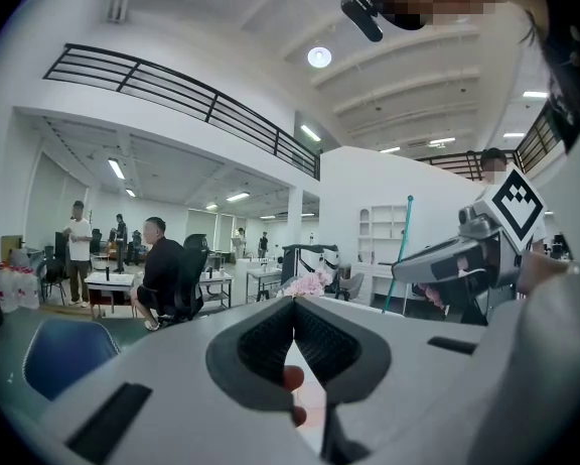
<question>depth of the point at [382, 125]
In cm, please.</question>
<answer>461.4 cm</answer>
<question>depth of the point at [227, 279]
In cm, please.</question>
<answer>219.7 cm</answer>
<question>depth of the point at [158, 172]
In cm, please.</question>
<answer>274.6 cm</answer>
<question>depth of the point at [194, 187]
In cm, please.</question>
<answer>375.6 cm</answer>
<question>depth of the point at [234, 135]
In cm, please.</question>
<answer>207.9 cm</answer>
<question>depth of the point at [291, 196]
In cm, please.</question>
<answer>328.1 cm</answer>
